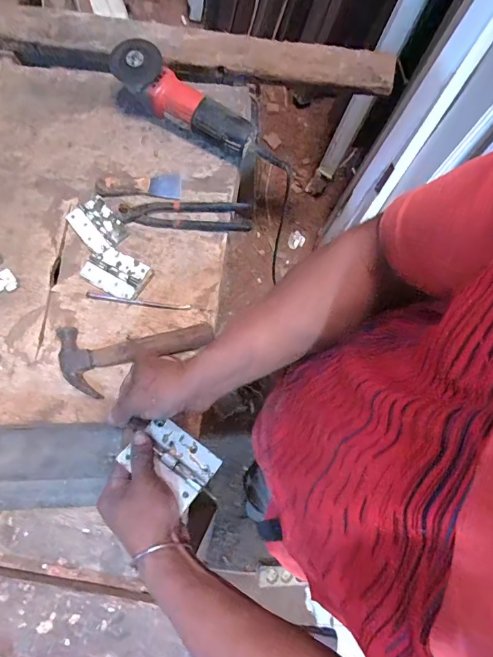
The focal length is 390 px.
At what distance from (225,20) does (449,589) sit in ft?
5.227

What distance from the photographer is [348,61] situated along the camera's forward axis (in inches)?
27.32

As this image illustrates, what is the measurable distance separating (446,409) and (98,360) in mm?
524

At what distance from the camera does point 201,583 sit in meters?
0.346

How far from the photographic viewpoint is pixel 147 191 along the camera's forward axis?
0.666 metres

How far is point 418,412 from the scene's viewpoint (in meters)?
0.215

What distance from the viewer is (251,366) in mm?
413

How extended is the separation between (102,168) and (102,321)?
10.89 inches

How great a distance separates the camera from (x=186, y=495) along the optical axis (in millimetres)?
422

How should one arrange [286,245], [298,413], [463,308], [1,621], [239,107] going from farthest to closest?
[286,245]
[239,107]
[1,621]
[298,413]
[463,308]

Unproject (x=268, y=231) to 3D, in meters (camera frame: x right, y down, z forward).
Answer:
(0.074, -0.321, 1.284)

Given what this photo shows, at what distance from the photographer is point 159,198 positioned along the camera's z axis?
673mm

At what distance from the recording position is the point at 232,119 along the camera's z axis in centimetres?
63.7

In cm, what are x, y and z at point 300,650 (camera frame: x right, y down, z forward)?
(4.4, 25.9, 31.2)

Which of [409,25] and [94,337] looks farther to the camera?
[409,25]

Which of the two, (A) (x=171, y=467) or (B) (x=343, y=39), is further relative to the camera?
(B) (x=343, y=39)

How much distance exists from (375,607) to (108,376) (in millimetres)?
483

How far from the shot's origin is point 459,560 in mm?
178

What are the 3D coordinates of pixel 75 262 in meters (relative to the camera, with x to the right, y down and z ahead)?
(-0.287, -0.111, 0.652)

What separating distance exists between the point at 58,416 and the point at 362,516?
505mm

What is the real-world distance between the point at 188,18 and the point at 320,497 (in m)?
1.600

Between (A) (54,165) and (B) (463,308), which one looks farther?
(A) (54,165)

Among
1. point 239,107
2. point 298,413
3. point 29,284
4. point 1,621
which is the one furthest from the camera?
point 239,107
